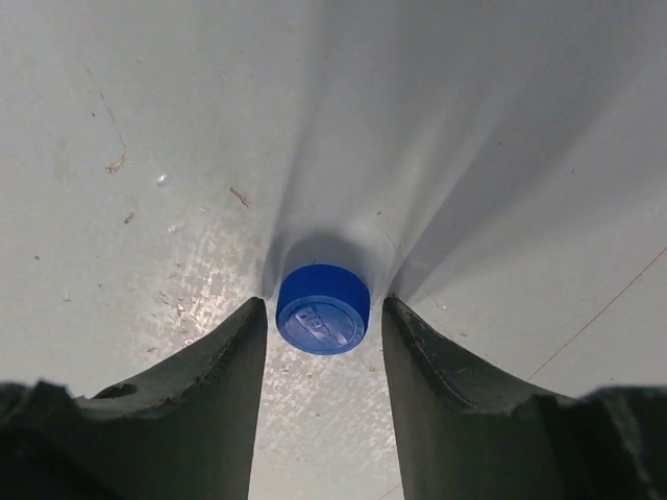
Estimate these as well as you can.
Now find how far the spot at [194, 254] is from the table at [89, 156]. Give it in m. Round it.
About 0.04 meters

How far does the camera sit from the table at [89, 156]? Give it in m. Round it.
About 0.13 meters

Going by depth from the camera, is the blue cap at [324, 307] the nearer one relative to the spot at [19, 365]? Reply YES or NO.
YES

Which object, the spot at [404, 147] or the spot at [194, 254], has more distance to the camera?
The spot at [194, 254]

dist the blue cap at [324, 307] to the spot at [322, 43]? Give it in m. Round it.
About 0.07 meters

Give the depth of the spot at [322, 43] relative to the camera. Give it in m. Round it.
About 0.10 meters

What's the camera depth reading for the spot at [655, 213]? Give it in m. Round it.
About 0.12 meters

